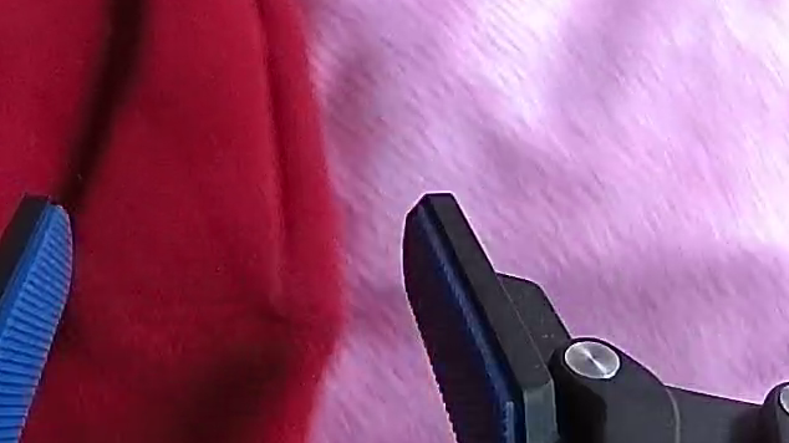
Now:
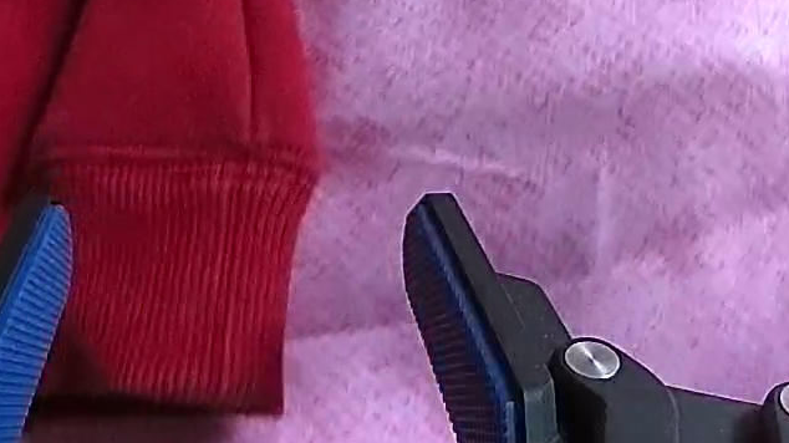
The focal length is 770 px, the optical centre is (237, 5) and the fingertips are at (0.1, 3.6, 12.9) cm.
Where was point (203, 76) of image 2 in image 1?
[232, 232]
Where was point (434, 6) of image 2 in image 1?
[471, 174]
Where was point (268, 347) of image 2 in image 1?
out of view
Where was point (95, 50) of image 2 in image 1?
[114, 181]
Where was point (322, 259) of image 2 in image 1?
[339, 415]
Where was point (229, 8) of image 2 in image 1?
[257, 150]
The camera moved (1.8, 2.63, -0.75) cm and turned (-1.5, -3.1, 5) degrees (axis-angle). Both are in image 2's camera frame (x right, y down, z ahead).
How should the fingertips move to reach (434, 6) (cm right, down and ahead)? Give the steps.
In image 1: (471, 174)
Lens distortion: small
Without the rotation = (471, 174) rotated by (1.5, 3.1, -5) degrees = (529, 133)
Shift in y = 133 - 6 = 127 px
Pixels from centre = 133 - 5 = 128 px
Depth = (focal length · move down - pixels from centre · move ahead) / shift = (770 · 2.63 - 128 · (-0.75)) / 127 = (2025.1 - (-96)) / 127 = 2121.1 / 127 = 16.7 cm
Right of the camera = (x - centre x) · depth / focal length = (434 - 237) · 16.7 / 770 = 4.3 cm
Down from the camera = (y - centre y) · depth / focal length = (6 - 5) · 16.7 / 770 = 0.0 cm
Offset = (right, down, depth) - fingertips = (4.3, 0.0, 16.7) - (0.1, 3.6, 12.9) = (4.2, -3.6, 3.8) cm
Would the fingertips close on that exact spot? no
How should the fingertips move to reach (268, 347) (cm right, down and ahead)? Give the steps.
In image 1: out of view, so can't triangulate
Depth ≈ 13.0 cm
Right of the camera ≈ 0.6 cm
Down from the camera ≈ 6.2 cm
Offset = (right, down, depth) - fingertips = (0.6, 6.2, 13.0) - (0.1, 3.6, 12.9) = (0.5, 2.6, 0.1) cm
Would the fingertips close on that exact spot? no
